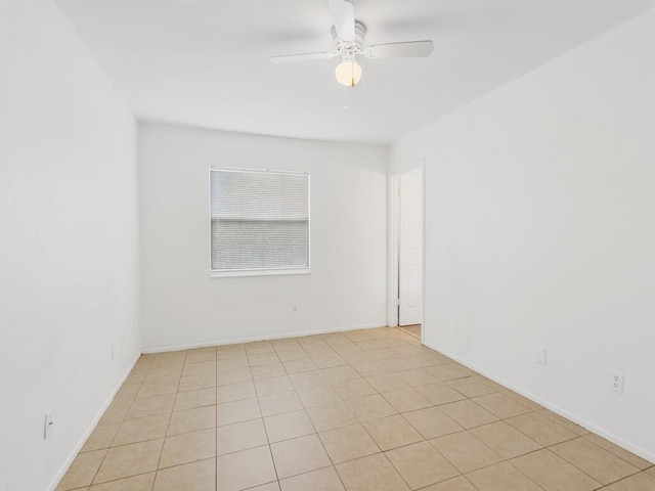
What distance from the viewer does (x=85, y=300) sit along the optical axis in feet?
6.79

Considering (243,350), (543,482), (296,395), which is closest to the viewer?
(543,482)

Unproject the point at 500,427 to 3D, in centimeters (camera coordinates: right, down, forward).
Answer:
(114, 119, 219)

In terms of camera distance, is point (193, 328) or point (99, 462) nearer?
point (99, 462)

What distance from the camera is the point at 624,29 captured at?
6.24ft

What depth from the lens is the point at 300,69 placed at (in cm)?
238

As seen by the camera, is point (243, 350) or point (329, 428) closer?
point (329, 428)

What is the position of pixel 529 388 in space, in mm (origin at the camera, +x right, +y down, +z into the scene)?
(1540, 1088, 2543)

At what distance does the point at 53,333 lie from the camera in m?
1.67

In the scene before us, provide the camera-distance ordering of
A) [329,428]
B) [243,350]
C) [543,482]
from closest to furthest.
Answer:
[543,482]
[329,428]
[243,350]

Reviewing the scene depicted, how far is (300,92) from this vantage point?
2766 mm

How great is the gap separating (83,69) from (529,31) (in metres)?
2.69

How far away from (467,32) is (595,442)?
2559 mm

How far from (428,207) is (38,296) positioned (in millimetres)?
3343

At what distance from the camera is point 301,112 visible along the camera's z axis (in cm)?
321

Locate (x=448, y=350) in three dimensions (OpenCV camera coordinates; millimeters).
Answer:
(1249, 1080, 3438)

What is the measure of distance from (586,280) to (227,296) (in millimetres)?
3320

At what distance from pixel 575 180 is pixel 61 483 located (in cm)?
345

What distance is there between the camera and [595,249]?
6.84 ft

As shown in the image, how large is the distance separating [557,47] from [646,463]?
249 centimetres

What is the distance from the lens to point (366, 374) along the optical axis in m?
3.02

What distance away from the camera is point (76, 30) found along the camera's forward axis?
1.92 m

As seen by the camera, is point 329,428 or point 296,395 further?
point 296,395
